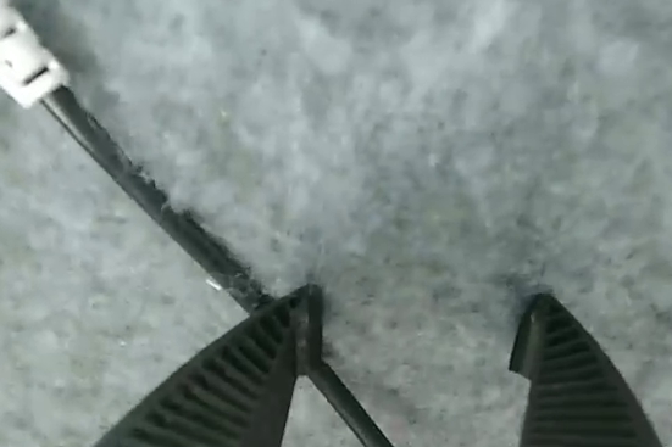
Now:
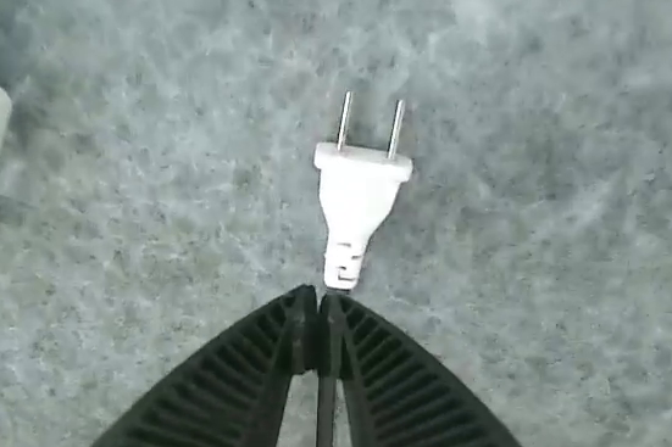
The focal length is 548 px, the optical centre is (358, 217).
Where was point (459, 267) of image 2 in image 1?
[341, 168]
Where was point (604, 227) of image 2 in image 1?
[545, 48]
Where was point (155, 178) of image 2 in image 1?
out of view
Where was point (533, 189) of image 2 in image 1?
[409, 15]
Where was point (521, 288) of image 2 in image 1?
[445, 178]
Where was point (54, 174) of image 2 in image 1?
out of view
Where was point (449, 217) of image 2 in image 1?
[298, 95]
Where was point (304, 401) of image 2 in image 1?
hidden
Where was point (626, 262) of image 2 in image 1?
[599, 99]
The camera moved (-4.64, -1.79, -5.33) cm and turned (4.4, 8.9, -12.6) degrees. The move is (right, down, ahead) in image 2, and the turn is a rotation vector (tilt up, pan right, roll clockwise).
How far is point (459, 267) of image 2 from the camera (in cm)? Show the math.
Match in image 1: (341, 168)
Lens distortion: small
Without the rotation = (341, 168) rotated by (-4.4, -8.9, 12.6) degrees = (262, 198)
Shift in x = 262 − 459 = -197 px
Pixels from centre = 262 − 358 = -96 px
Depth = (focal length × move right − pixels from centre × move ahead) / shift = (548 × (-4.64) − (-96) × (-5.33)) / (-197) = (-2542.72 − 511.68) / (-197) = -3054.4 / (-197) = 15.5 cm
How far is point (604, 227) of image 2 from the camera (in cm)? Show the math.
Match in image 1: (545, 48)
Lens distortion: small
Without the rotation = (545, 48) rotated by (-4.4, -8.9, 12.6) degrees = (478, 132)
Shift in x = 478 − 604 = -126 px
Pixels from centre = 478 − 358 = 120 px
Depth = (focal length × move right − pixels from centre × move ahead) / shift = (548 × (-4.64) − 120 × (-5.33)) / (-126) = (-2542.72 − (-639.6)) / (-126) = -1903.12 / (-126) = 15.1 cm
